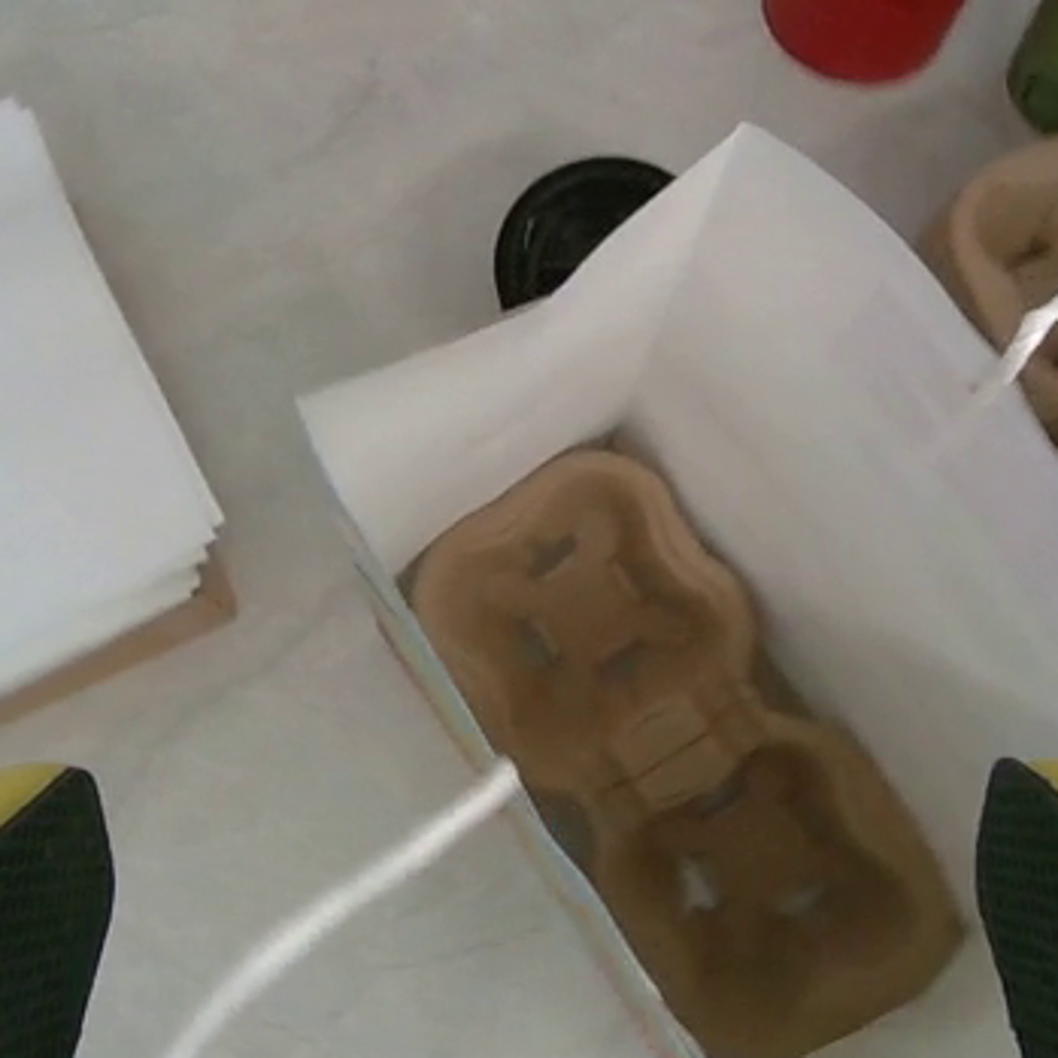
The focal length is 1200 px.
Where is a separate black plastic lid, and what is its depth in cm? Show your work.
Position in the image: (583, 201)
Edges: (496, 281), (627, 159)
Size in pixels = √((627 − 496)² + (281 − 159)²) = 179 px
True size ≈ 7.2 cm
Depth = focal length × true size / size in pixels = 1200 × 7.2 / 179 = 48.3 cm
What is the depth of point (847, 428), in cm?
28.7
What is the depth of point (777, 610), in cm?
39.4
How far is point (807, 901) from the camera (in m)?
0.413
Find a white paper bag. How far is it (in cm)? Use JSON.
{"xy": [959, 604], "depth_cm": 28.4}
